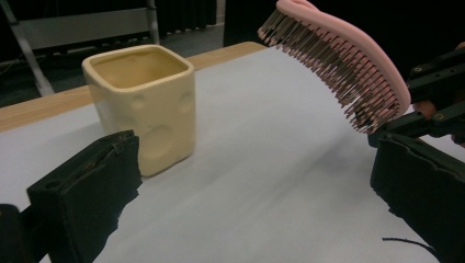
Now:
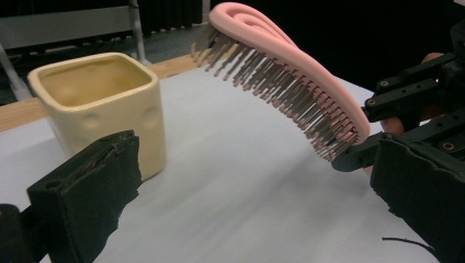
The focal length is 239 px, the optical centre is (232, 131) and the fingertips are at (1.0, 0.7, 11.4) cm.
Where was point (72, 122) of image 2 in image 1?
[123, 102]
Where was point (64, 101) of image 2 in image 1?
[115, 84]
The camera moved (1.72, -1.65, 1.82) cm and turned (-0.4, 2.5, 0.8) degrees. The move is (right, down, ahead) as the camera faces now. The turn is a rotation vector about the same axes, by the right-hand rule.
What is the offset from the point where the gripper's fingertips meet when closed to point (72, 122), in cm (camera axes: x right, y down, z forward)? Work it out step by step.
Match in image 1: (123, 102)
Lens distortion: small
Corrected for the turn = (123, 102) rotated by (0.4, -2.5, -0.8) degrees = (110, 101)
Disparity in x = 110 - 72 = 38 px
Pixels from centre = 110 - 232 = -122 px
Depth = (focal length * move right - pixels from centre * move ahead) / disparity = (239 * 1.72 - (-122) * 1.82) / 38 = (411.08 - (-222.04)) / 38 = 633.12 / 38 = 16.7 cm
Right of the camera = (x - centre x) * depth / focal length = (72 - 232) * 16.7 / 239 = -11.2 cm
Down from the camera = (y - centre y) * depth / focal length = (122 - 131) * 16.7 / 239 = -0.6 cm
Offset = (right, down, depth) - fingertips = (-11.2, -0.6, 16.7) - (1.0, 0.7, 11.4) = (-12.2, -1.3, 5.3) cm
Between the fingers? no
